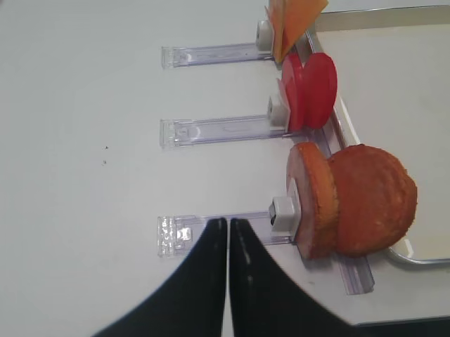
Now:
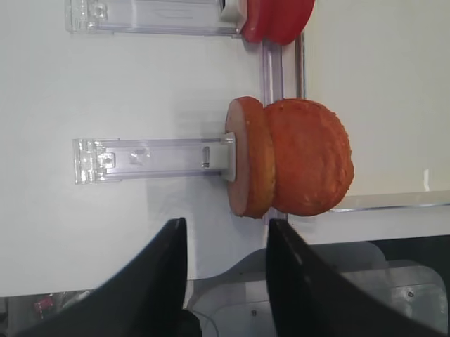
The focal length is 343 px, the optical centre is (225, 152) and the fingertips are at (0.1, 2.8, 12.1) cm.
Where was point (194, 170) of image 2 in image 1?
[264, 238]
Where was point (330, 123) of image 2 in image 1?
[376, 150]
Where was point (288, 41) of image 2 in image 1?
[326, 117]
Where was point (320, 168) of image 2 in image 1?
[381, 188]
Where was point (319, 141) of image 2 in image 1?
[372, 167]
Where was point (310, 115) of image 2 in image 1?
[358, 152]
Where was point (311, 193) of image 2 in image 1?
[381, 215]
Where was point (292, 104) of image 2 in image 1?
[340, 153]
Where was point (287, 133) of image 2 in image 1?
[343, 175]
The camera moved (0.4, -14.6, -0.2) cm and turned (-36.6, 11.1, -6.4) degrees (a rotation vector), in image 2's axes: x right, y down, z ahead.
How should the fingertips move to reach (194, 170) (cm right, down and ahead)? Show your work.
Same point in image 1: (264, 238)
Lens distortion: small
Without the rotation = (264, 238) rotated by (36.6, -11.1, 6.4) degrees = (198, 10)
Shift in y = 10 - 170 = -160 px
Pixels from centre = 10 - 152 = -142 px
Depth = (focal length * move down - pixels from centre * move ahead) / shift = (343 * (-14.6) - (-142) * (-0.2)) / (-160) = (-5007.8 - 28.4) / (-160) = -5036.2 / (-160) = 31.5 cm
Right of the camera = (x - centre x) * depth / focal length = (194 - 225) * 31.5 / 343 = -2.8 cm
Down from the camera = (y - centre y) * depth / focal length = (170 - 152) * 31.5 / 343 = 1.7 cm
From the fingertips = (right, down, depth) - fingertips = (-2.8, 1.7, 31.5) - (0.1, 2.8, 12.1) = (-2.9, -1.1, 19.4) cm
Between the fingers? no
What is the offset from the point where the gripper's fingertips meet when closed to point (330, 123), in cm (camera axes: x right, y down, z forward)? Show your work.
Same point in image 1: (376, 150)
Lens distortion: small
Without the rotation = (376, 150) rotated by (36.6, -11.1, 6.4) degrees = (337, -78)
Shift in y = -78 - 123 = -201 px
Pixels from centre = -78 - 152 = -230 px
Depth = (focal length * move down - pixels from centre * move ahead) / shift = (343 * (-14.6) - (-230) * (-0.2)) / (-201) = (-5007.8 - 46) / (-201) = -5053.8 / (-201) = 25.1 cm
Right of the camera = (x - centre x) * depth / focal length = (330 - 225) * 25.1 / 343 = 7.7 cm
Down from the camera = (y - centre y) * depth / focal length = (123 - 152) * 25.1 / 343 = -2.1 cm
From the fingertips = (right, down, depth) - fingertips = (7.7, -2.1, 25.1) - (0.1, 2.8, 12.1) = (7.6, -4.9, 13.0) cm
Between the fingers? no
